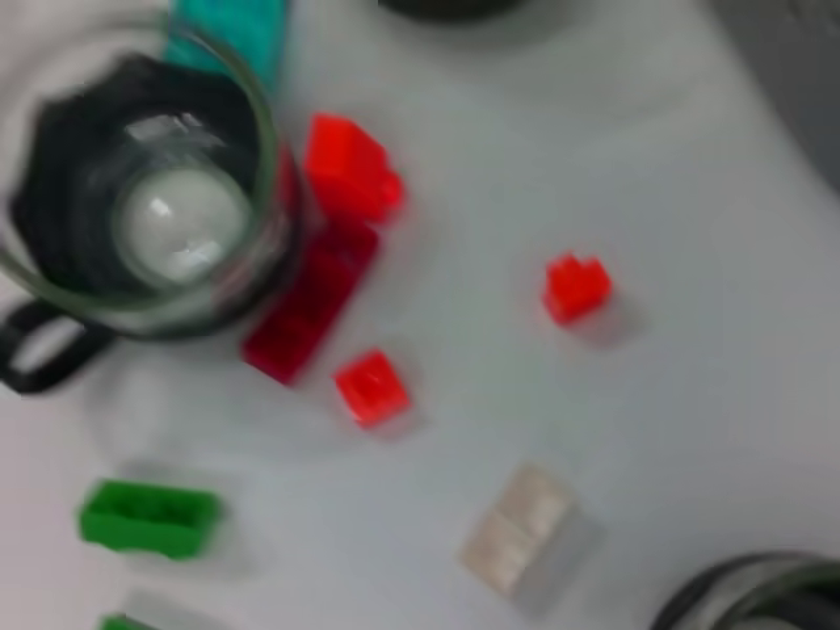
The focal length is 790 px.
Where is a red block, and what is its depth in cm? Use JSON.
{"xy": [355, 183], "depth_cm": 22.6}
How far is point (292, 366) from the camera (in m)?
0.229
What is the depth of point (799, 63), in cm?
22.9
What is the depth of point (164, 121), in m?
0.239
